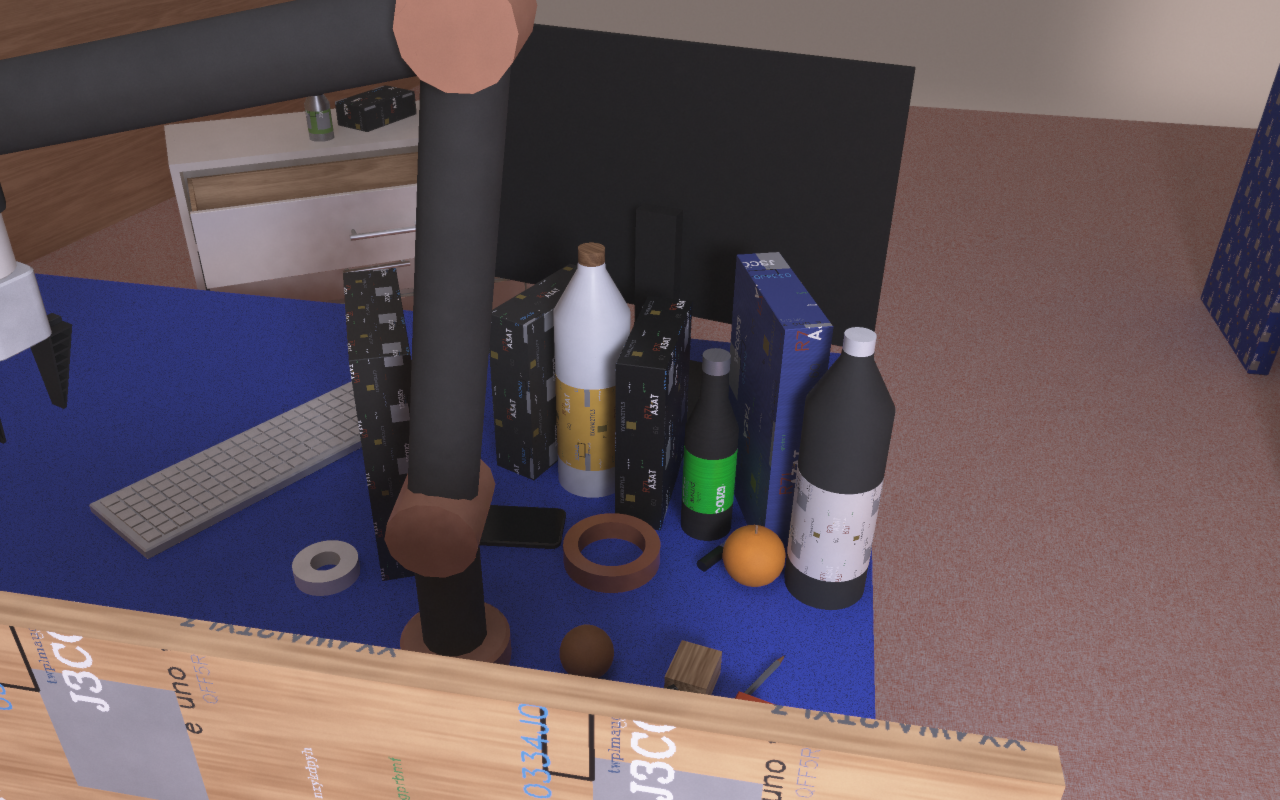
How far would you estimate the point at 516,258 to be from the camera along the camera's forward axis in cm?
146.5

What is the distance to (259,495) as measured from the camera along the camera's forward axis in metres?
1.248

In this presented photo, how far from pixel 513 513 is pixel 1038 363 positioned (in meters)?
2.203

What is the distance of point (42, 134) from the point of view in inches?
29.07

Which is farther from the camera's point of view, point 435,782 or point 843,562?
point 843,562

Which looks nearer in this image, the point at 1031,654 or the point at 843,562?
the point at 843,562

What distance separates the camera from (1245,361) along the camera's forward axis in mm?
2977

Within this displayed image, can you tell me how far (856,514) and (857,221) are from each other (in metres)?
0.389

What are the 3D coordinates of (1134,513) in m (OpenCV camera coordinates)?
(1.146, 0.263, 2.402)

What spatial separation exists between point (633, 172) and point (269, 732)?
0.968 meters

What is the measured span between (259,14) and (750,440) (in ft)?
2.257

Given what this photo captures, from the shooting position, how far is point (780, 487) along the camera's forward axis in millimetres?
1129

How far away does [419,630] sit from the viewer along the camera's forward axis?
3.365 feet

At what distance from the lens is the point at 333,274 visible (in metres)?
2.136

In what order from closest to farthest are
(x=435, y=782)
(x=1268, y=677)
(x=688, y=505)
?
(x=435, y=782)
(x=688, y=505)
(x=1268, y=677)

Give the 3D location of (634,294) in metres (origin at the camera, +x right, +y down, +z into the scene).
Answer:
(-0.008, -0.144, 1.419)

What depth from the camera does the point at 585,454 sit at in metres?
1.236
